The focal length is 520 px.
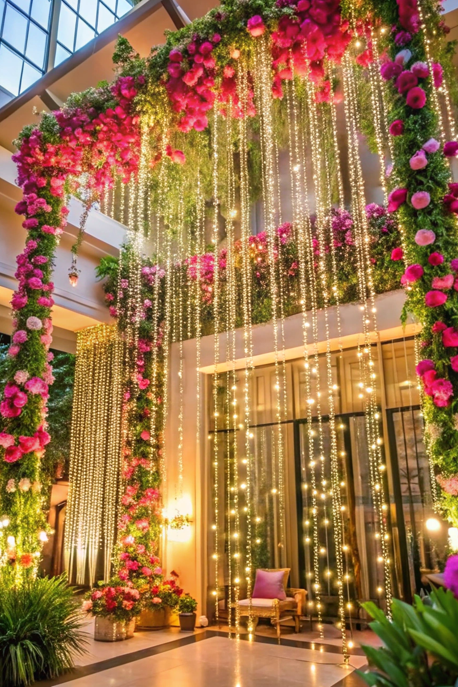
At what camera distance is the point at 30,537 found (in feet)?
18.2

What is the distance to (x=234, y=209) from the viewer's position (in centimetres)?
879

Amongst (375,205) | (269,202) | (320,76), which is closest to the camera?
(320,76)

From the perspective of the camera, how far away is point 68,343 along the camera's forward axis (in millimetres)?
10087

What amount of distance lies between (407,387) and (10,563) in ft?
16.7

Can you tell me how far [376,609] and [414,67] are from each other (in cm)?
350

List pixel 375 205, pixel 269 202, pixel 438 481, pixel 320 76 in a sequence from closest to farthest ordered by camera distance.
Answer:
1. pixel 438 481
2. pixel 320 76
3. pixel 375 205
4. pixel 269 202

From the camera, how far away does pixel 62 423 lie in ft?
35.9

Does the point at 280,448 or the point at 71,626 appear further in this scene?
the point at 280,448

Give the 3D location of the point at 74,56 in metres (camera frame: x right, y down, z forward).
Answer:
(-1.93, -3.60, 6.56)

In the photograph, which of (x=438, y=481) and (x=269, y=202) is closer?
(x=438, y=481)

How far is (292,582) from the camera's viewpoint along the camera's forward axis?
7299 millimetres

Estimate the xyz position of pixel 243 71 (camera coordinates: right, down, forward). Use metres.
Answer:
(0.15, -2.78, 5.33)

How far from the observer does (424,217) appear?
11.7ft

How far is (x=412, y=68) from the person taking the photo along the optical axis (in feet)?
12.2

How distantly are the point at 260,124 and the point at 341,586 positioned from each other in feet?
21.0

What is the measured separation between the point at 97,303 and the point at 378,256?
470cm

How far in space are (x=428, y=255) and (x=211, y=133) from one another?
491 cm

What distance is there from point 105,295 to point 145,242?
129 centimetres

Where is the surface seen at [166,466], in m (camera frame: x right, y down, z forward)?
(-0.99, 1.95, 8.33)

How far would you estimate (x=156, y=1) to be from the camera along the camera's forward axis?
19.6 feet

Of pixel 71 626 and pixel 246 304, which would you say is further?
pixel 246 304

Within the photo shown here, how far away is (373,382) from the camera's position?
7097mm
